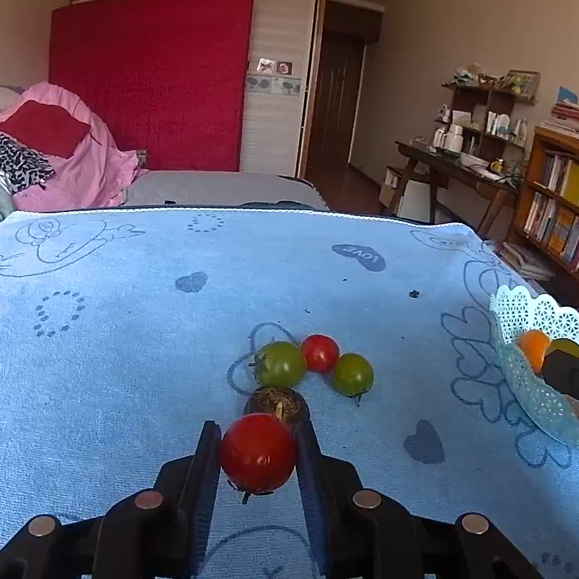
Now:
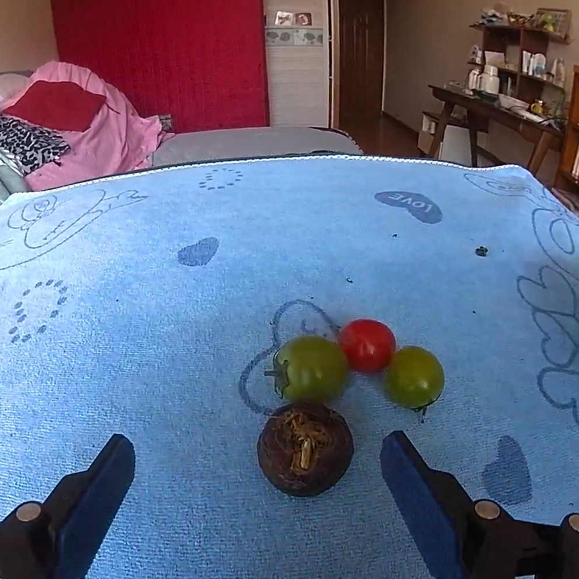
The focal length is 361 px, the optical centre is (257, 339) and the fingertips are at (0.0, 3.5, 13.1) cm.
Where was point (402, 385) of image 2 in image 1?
[343, 379]
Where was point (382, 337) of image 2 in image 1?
[330, 348]
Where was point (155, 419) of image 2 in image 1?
[166, 395]
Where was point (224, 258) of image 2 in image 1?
[212, 288]
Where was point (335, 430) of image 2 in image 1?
[298, 401]
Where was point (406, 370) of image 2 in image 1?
[347, 368]
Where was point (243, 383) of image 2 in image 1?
[229, 375]
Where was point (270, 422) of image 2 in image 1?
[252, 397]
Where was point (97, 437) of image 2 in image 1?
[122, 407]
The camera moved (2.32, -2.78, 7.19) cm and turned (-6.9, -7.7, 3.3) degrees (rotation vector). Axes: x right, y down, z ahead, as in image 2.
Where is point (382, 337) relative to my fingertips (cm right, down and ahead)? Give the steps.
Same point in image 1: (330, 348)
Lens distortion: small
Corrected for the turn = (330, 348) rotated by (6.9, 7.7, -3.3) degrees = (382, 298)
Parallax in y = 298 - 337 = -39 px
Pixels from centre = 298 - 339 = -41 px
Depth = (focal length * move down - pixels from centre * move ahead) / parallax = (361 * (-2.78) - (-41) * 7.19) / (-39) = (-1003.58 - (-294.79)) / (-39) = -708.79 / (-39) = 18.2 cm
Right of the camera ≈ 6.5 cm
Down from the camera ≈ -0.1 cm
Offset = (right, down, depth) - fingertips = (6.5, -0.1, 18.2) - (0.0, 3.5, 13.1) = (6.5, -3.6, 5.1) cm
Is that point where the fingertips would close? no
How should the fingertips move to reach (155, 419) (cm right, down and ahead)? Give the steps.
Same point in image 1: (166, 395)
Lens distortion: small
Corrected for the turn = (166, 395) rotated by (6.9, 7.7, -3.3) degrees = (219, 354)
Parallax in y = 354 - 419 = -65 px
Pixels from centre = 354 - 339 = 15 px
Depth = (focal length * move down - pixels from centre * move ahead) / parallax = (361 * (-2.78) - 15 * 7.19) / (-65) = (-1003.58 - 107.85) / (-65) = -1111.43 / (-65) = 17.1 cm
Right of the camera ≈ -5.1 cm
Down from the camera ≈ 3.9 cm
Offset = (right, down, depth) - fingertips = (-5.1, 3.9, 17.1) - (0.0, 3.5, 13.1) = (-5.1, 0.4, 4.0) cm
Is that point where the fingertips would close? no
